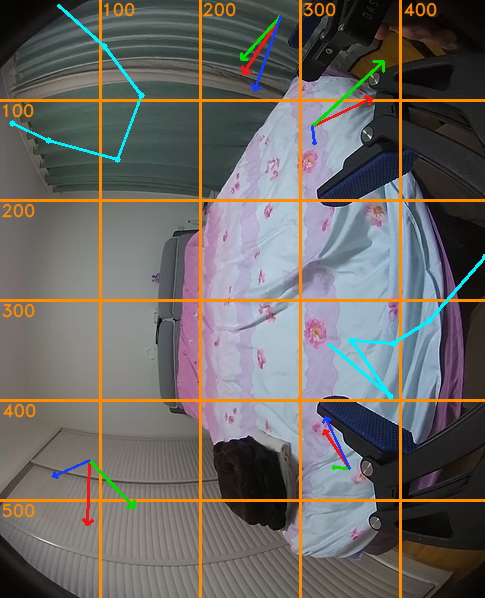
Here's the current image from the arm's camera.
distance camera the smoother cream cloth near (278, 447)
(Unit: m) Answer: 0.56 meters, roughly.
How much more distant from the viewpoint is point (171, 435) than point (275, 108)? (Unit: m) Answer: Close to 1.54 meters.
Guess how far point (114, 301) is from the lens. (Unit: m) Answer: Point (114, 301) sits about 2.20 meters away.
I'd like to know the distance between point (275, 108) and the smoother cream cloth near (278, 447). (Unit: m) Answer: My estimate is 1.20 meters.
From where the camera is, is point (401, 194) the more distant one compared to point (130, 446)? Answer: no
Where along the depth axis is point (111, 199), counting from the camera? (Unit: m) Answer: Roughly 2.19 meters.
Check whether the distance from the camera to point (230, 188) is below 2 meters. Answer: yes
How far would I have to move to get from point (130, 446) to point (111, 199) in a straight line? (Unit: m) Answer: Around 2.82 meters, point to point.
